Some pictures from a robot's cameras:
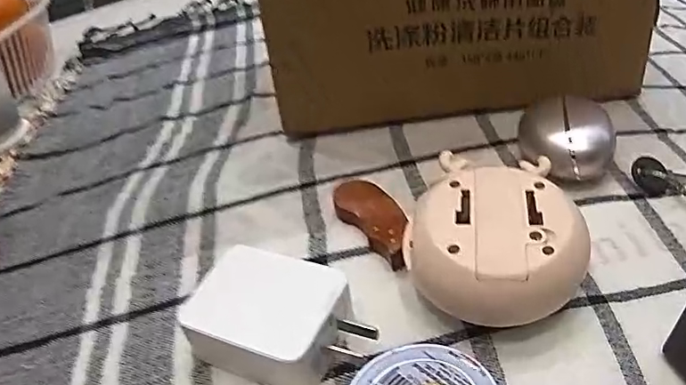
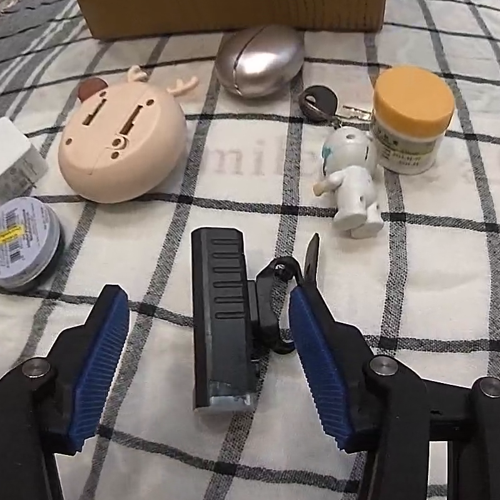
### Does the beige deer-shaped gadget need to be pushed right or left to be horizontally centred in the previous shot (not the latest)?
Left

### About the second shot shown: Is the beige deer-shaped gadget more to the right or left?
Left

